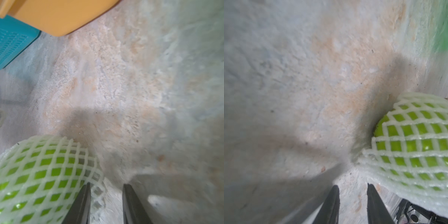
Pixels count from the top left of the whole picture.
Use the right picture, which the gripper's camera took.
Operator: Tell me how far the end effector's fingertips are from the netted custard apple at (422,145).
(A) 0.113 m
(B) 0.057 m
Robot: B
